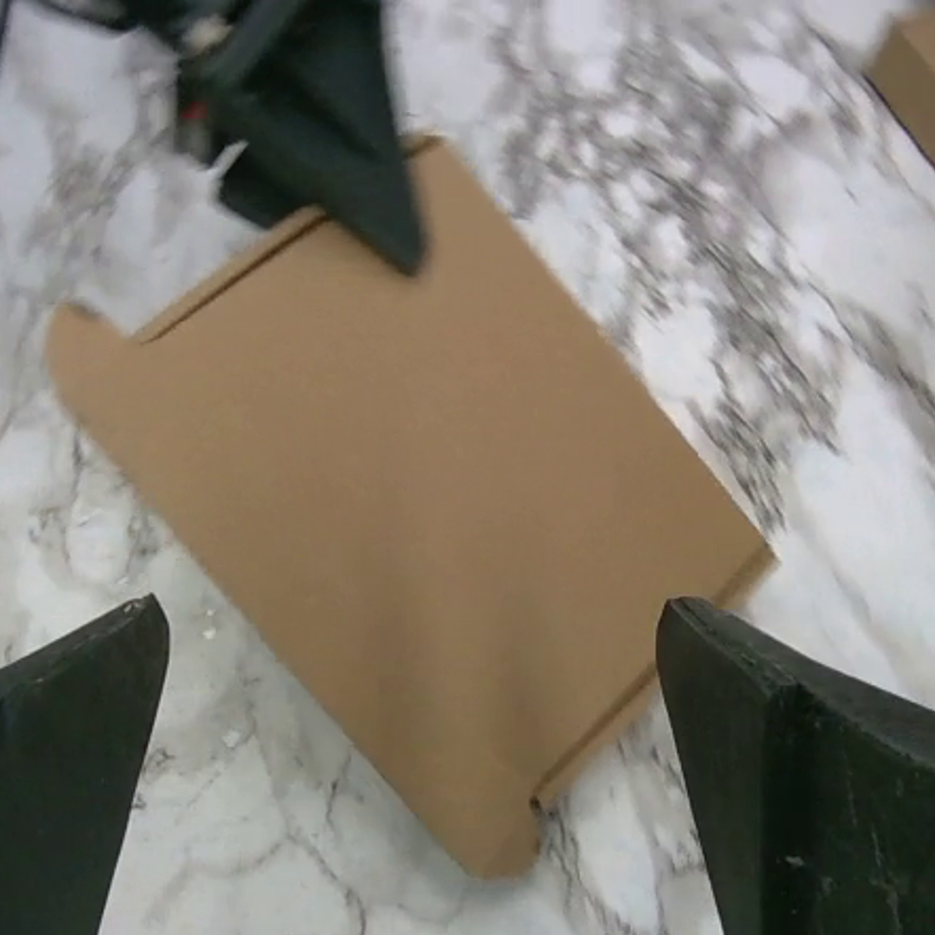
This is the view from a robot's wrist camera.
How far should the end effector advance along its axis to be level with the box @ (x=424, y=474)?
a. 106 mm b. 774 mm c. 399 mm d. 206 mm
a

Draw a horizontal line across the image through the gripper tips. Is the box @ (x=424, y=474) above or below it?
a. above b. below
a

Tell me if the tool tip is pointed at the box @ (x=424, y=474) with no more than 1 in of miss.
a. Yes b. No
b

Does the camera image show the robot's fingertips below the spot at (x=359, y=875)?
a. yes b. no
b

